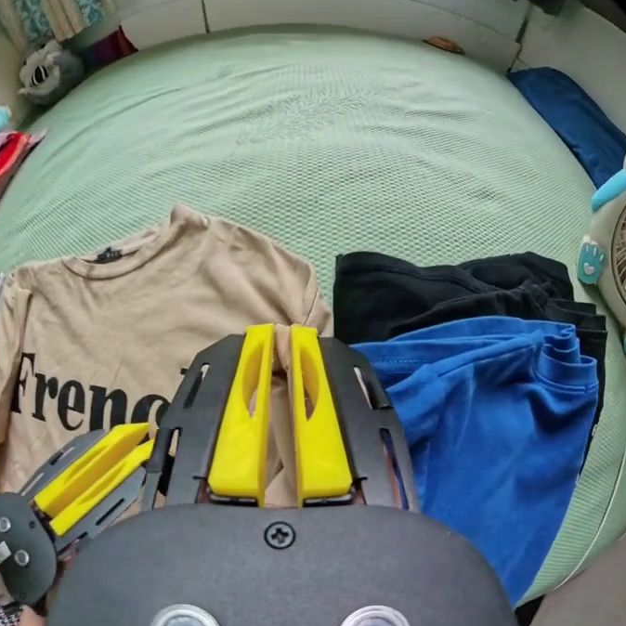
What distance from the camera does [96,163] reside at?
0.388 meters

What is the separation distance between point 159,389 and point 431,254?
36.6 cm

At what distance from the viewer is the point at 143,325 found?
27.7 cm

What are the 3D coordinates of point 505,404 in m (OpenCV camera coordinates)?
(0.151, 0.066, 0.163)

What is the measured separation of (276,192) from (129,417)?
34.7 centimetres

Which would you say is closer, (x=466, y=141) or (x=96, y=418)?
(x=96, y=418)

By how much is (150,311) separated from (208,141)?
32.7 cm

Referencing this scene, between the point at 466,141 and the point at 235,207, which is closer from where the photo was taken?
the point at 235,207

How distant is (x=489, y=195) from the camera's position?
0.364 m

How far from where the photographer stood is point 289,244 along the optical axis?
31.6 centimetres

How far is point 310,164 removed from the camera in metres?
0.360

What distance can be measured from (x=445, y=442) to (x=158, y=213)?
0.428 metres

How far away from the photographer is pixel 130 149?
398mm

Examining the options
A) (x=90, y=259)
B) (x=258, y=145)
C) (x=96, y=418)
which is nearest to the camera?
(x=96, y=418)

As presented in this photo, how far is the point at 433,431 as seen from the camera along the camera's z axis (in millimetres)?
133

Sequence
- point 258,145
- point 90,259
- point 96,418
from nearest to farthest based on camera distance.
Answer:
point 96,418, point 90,259, point 258,145

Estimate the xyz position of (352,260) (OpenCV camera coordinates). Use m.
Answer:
(0.031, -0.042, 0.204)

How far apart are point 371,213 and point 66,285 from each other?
1.486ft

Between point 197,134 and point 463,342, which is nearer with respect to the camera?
point 463,342

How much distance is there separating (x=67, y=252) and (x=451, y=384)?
1.776ft

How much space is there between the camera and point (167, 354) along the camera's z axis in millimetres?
267

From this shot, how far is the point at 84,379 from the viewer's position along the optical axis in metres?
0.253

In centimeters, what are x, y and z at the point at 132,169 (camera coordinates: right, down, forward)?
(-32.5, -27.6, 37.1)
